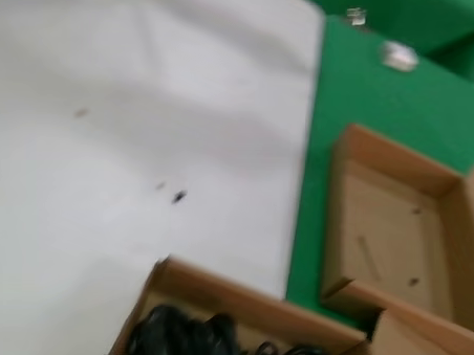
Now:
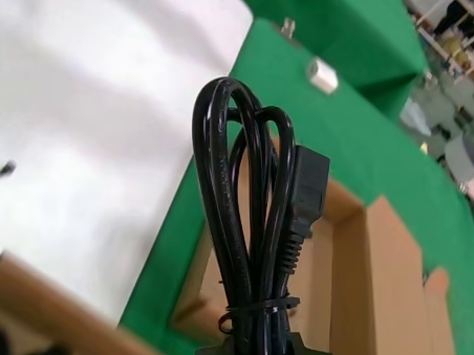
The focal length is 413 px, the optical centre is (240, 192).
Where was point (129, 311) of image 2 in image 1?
[289, 289]
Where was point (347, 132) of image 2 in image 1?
[432, 105]
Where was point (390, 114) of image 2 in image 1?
[469, 73]
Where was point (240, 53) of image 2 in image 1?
[320, 55]
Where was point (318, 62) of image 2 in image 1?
[391, 44]
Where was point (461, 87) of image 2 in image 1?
out of view
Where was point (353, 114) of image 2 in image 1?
[435, 86]
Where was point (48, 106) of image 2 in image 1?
[190, 140]
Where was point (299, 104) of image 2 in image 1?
[381, 89]
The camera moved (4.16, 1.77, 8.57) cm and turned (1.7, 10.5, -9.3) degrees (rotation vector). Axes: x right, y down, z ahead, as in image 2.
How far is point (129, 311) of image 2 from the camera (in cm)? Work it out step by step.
Same point in image 1: (289, 289)
Lens distortion: small
With the camera's turn undone = (289, 289) rotated by (-1.7, -10.5, 9.3) degrees = (196, 302)
Parallax in x = 196 - 129 = 67 px
Pixels from centre = 196 - 240 = -44 px
Depth = (focal length * move right - pixels from centre * move ahead) / parallax = (413 * 4.16 - (-44) * 8.57) / 67 = (1718.08 - (-377.08)) / 67 = 2095.16 / 67 = 31.3 cm
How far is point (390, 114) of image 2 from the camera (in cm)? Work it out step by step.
Same point in image 1: (469, 73)
Lens distortion: small
With the camera's turn undone = (469, 73) rotated by (-1.7, -10.5, 9.3) degrees = (391, 124)
Parallax in y = 124 - 114 = 10 px
Pixels from centre = 124 - 192 = -68 px
Depth = (focal length * move down - pixels from centre * move ahead) / parallax = (413 * 1.77 - (-68) * 8.57) / 10 = (731.01 - (-582.76)) / 10 = 1313.77 / 10 = 131.4 cm
